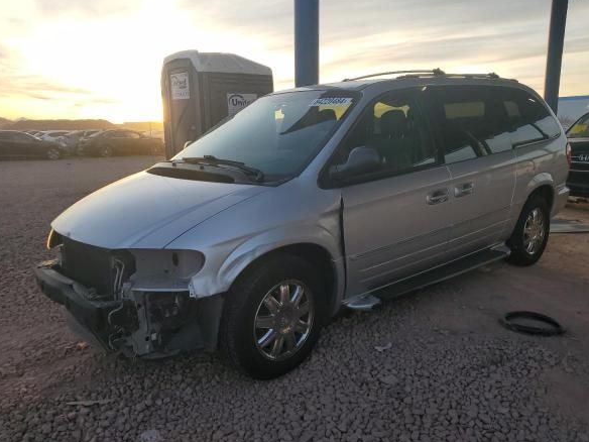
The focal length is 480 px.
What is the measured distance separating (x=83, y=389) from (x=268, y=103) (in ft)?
8.73

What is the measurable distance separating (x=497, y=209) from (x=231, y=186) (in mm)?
2631

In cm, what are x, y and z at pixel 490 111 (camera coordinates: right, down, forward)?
(186, -104, 456)

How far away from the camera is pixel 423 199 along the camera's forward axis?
3.68 m

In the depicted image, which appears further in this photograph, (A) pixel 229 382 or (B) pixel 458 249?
(B) pixel 458 249

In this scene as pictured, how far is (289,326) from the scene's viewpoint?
10.1 feet

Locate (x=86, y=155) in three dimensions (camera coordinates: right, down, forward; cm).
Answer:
(-985, -308, 2304)

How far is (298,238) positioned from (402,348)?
120 centimetres

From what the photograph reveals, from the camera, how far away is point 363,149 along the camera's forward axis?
3206 millimetres

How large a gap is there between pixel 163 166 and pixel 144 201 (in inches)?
32.0

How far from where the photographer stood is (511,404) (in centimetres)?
275

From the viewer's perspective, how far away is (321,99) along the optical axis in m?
3.81

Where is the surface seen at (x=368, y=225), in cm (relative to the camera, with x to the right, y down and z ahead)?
(52, 3, 337)

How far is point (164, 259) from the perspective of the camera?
2.75 meters

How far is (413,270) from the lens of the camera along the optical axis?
386 centimetres

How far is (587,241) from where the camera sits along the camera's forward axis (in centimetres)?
613

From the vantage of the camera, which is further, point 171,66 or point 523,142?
point 171,66

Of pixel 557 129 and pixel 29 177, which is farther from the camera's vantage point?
pixel 29 177

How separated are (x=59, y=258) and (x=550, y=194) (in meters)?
4.74

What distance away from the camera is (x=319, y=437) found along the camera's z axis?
2.54 metres

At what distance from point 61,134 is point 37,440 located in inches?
1150

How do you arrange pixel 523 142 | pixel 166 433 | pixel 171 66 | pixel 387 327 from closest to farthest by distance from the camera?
1. pixel 166 433
2. pixel 387 327
3. pixel 523 142
4. pixel 171 66

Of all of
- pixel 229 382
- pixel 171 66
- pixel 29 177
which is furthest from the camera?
pixel 29 177
